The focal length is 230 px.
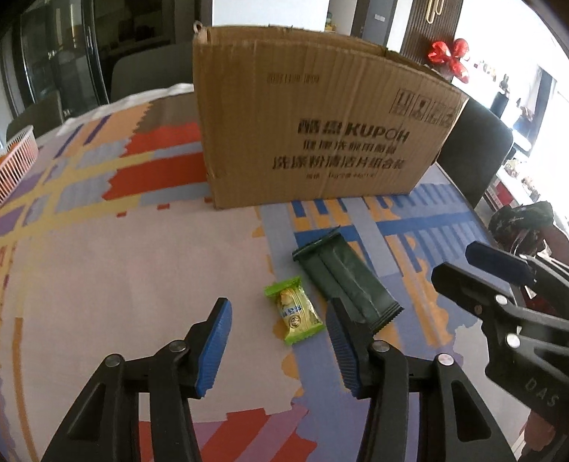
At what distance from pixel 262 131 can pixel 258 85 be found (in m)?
0.035

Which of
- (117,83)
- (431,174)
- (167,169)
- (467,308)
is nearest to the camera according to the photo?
(467,308)

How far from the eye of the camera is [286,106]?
0.135 meters

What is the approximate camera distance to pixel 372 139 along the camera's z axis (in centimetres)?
17.1

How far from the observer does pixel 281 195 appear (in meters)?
0.211

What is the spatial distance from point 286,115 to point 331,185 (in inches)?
3.58

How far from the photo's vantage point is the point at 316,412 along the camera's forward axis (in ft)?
0.385

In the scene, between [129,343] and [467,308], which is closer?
[467,308]

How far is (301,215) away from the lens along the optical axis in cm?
21.6

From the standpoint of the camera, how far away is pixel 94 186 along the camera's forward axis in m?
0.219

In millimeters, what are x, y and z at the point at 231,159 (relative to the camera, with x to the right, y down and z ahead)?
(-39, -53, 162)

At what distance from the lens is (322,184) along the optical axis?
0.690ft

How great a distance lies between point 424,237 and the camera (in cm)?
21.9

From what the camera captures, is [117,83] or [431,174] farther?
[117,83]

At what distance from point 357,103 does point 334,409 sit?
8.39 inches

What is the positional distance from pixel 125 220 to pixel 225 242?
11.3 cm

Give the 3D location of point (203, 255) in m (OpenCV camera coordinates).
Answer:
(-0.067, 0.020, 0.180)
